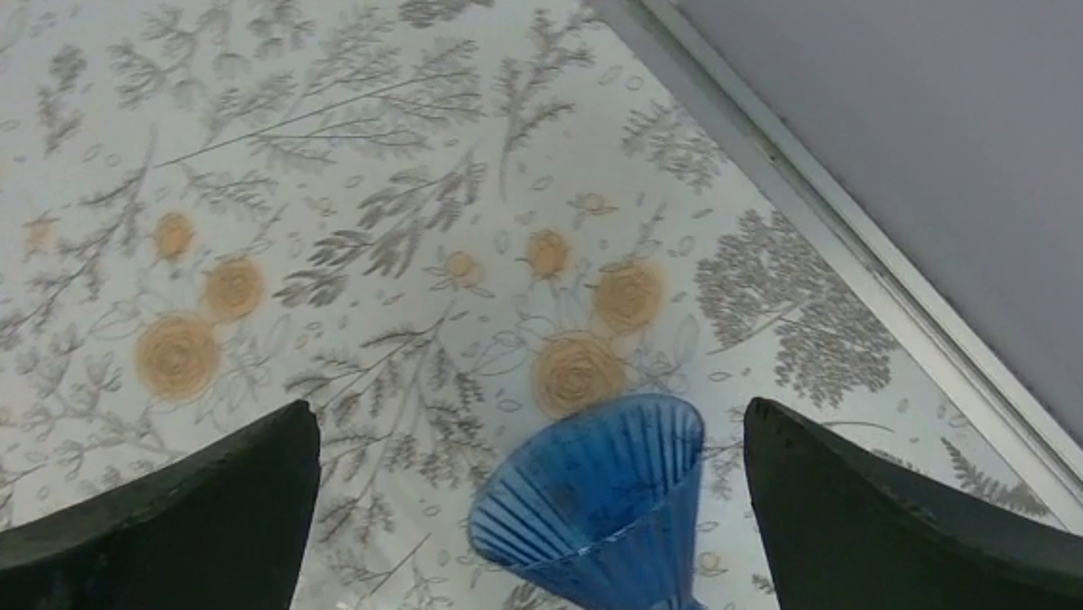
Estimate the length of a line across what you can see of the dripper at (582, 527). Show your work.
True size ~ 8.5 cm
Edges: (468, 527), (694, 527)
Size in the image = 694 - 468 = 226 px
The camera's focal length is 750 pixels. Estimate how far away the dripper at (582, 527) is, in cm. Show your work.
Depth = focal length * true size / size in the image = 750 * 8.5 / 226 = 28.2 cm
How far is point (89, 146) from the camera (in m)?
0.351
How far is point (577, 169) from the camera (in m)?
0.328
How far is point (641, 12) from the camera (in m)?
0.337
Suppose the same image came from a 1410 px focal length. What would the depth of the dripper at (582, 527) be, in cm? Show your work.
Depth = focal length * true size / size in the image = 1410 * 8.5 / 226 = 53.0 cm
